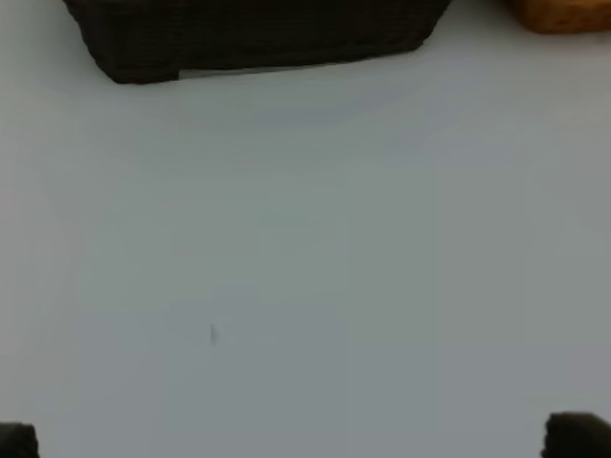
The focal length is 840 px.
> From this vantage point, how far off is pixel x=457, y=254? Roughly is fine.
530 mm.
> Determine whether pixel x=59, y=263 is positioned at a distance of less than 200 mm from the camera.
No.
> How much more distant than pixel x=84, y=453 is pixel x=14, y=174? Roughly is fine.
104 mm.
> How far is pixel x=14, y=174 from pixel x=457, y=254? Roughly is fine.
282 mm.
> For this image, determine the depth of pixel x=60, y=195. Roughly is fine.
524 mm.
